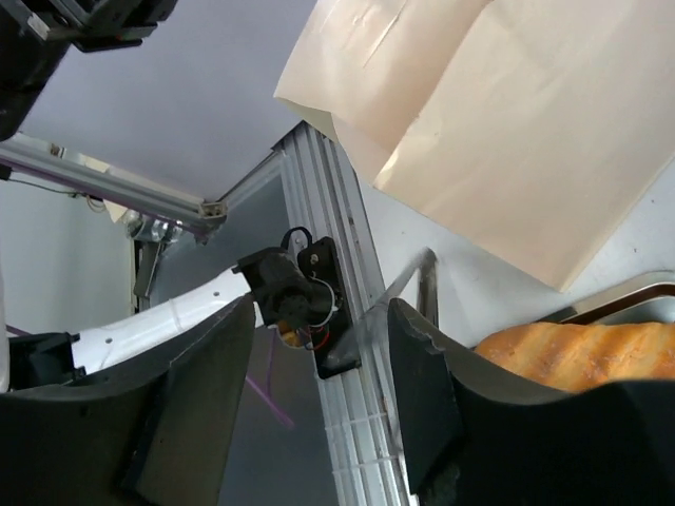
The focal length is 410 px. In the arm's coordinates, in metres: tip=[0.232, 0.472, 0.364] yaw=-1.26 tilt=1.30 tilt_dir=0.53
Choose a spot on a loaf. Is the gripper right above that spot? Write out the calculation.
Loaf: at (565, 357)
Going straight down, the gripper lands at: (536, 365)
Gap right in the picture ≈ 0.026 m
Gap up in the picture ≈ 0.004 m
Picture right, in the arm's axes = (cos(yaw), sin(yaw)) = (cos(-1.26), sin(-1.26)) = (0.306, -0.952)
Picture up, in the arm's axes = (-sin(yaw), cos(yaw)) = (0.952, 0.306)
Move = gap right × picture right + gap up × picture up = 0.026 × (0.306, -0.952) + 0.004 × (0.952, 0.306) = (0.012, -0.024) m
Target = tip + move = (0.232, 0.472) + (0.012, -0.024) = (0.244, 0.448) m
Distance to move = √(0.012² + (-0.024)²) = 0.027 m
Lined up (within 0.02 m)? 0.027 ≥ 0.02, so no
